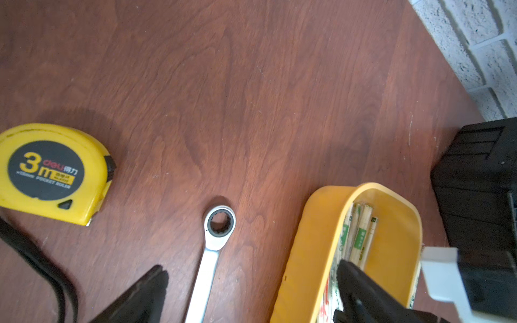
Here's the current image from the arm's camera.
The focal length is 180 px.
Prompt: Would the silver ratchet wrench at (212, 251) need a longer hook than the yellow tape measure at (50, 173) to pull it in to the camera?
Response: Yes

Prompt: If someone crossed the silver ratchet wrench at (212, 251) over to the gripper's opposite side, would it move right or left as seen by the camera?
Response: Right

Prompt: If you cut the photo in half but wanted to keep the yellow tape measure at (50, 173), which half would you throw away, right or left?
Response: Right

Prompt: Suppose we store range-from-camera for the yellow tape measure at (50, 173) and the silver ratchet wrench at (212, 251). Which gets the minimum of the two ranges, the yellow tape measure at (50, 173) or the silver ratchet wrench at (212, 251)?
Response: The yellow tape measure

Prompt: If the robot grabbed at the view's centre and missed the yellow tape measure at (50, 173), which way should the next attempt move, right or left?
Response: Left

